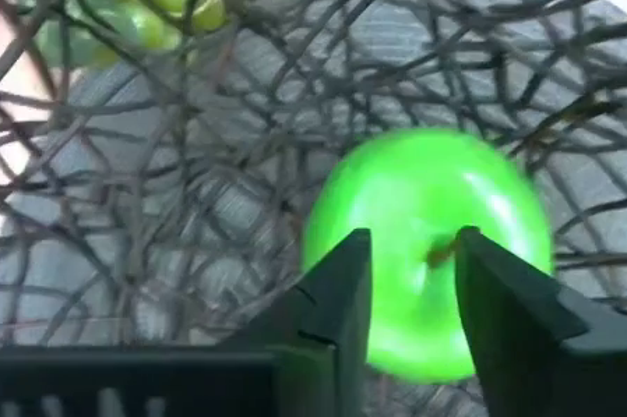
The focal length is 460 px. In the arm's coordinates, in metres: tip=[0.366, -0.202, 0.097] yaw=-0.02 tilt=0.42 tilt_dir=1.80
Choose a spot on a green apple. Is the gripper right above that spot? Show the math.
Green apple: pixel (496, 207)
Going straight down, the gripper lands at: (425, 243)
Offset right in the image ≈ 0.021 m
Offset up in the image ≈ 0.010 m
Image right, in the arm's axes = (cos(yaw), sin(yaw)) = (cos(-0.02), sin(-0.02)) = (1.000, -0.020)
Image up, in the arm's axes = (-sin(yaw), cos(yaw)) = (0.020, 1.000)
Move = offset right * image right + offset up * image up = 0.021 * (1.000, -0.020) + 0.010 * (0.020, 1.000) = (0.021, 0.010) m
New position = tip + move = (0.366, -0.202) + (0.021, 0.010) = (0.387, -0.192) m
Length of the move = sqrt(0.021^2 + 0.010^2) = 0.023 m
Lined up (within 0.02 m)? 0.023 >= 0.02, so no
